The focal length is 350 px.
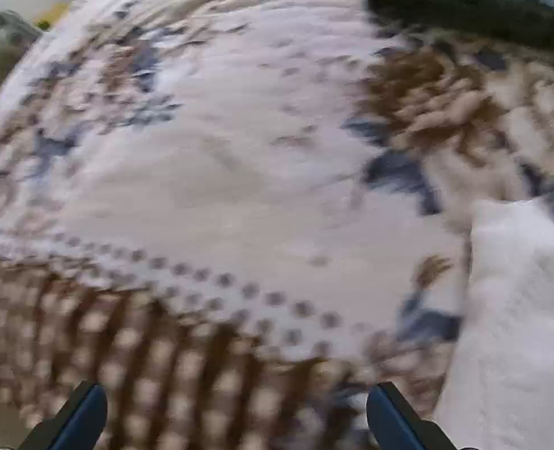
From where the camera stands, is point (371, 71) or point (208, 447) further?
point (371, 71)

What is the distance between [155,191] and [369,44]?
0.27 metres

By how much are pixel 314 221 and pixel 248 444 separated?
16.0 cm

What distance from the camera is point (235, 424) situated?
19.6cm

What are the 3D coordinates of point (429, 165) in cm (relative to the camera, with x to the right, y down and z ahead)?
(12.1, -5.0, 25.7)

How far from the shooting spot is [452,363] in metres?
0.19

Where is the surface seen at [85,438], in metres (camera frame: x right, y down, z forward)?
(-0.055, 0.061, 0.076)

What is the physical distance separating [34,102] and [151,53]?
9.16 inches

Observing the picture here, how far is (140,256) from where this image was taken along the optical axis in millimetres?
266

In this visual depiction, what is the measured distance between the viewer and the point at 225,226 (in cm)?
26.4

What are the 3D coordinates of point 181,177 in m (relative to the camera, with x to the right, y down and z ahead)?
(-0.082, -0.043, 0.295)

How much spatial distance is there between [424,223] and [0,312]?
1.320ft

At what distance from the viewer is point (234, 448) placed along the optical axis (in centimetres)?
18.9

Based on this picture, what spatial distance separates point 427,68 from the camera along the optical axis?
11.91 inches

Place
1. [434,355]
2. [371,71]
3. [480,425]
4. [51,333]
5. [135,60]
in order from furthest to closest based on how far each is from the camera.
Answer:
[135,60] > [371,71] > [51,333] > [434,355] > [480,425]

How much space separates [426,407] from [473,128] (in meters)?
0.23

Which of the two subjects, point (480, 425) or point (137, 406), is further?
point (137, 406)

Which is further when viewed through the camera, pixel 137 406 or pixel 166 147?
pixel 166 147

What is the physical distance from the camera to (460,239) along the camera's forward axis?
0.749 feet

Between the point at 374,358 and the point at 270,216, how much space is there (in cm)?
12.6

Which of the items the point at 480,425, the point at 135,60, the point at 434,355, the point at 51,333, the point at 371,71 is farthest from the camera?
the point at 135,60

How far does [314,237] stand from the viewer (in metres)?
0.25

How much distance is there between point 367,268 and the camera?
0.23 m
